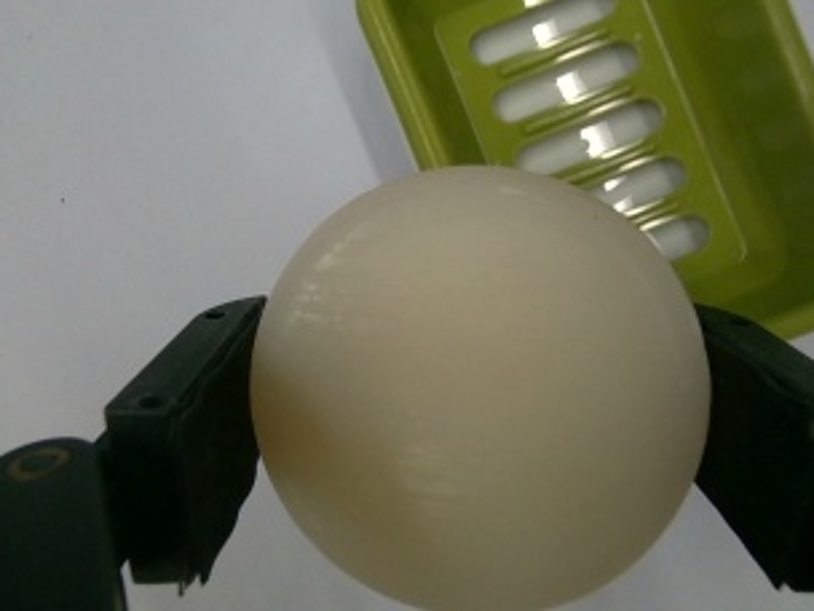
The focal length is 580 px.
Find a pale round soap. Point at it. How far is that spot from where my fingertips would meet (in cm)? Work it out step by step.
Where the fingertips would meet: pixel (454, 323), depth ~ 11.2 cm
Pale round soap: pixel (483, 371), depth ~ 7.5 cm
Ahead = object depth - fingertip depth = 7.5 - 11.2 = -3.7 cm
Right of the fingertips ~ 0.1 cm
Down from the fingertips ~ 0.4 cm
Distance = sqrt(ahead**2 + right**2 + down**2) = sqrt((-3.7)**2 + 0.1**2 + 0.4**2) = 3.7 cm
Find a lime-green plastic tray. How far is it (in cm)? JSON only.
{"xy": [729, 132], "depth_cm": 15.7}
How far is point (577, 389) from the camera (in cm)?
7.5
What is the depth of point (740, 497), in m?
0.08
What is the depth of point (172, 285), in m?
0.18
